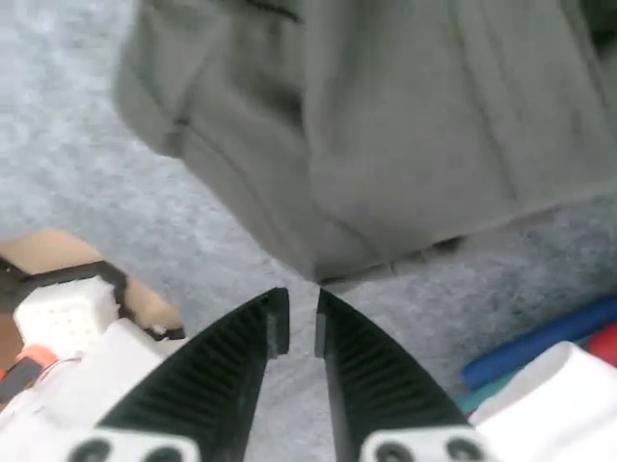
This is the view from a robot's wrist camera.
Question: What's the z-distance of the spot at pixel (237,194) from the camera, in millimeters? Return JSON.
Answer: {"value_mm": 156}

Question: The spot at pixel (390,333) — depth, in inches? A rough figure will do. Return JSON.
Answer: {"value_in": 8}

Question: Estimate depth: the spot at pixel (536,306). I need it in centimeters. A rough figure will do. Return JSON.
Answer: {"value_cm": 17}

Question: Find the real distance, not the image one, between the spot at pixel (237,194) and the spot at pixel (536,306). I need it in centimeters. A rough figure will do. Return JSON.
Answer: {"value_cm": 12}

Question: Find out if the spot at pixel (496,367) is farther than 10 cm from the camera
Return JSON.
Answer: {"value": true}

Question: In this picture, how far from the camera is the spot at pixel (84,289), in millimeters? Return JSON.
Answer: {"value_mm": 213}

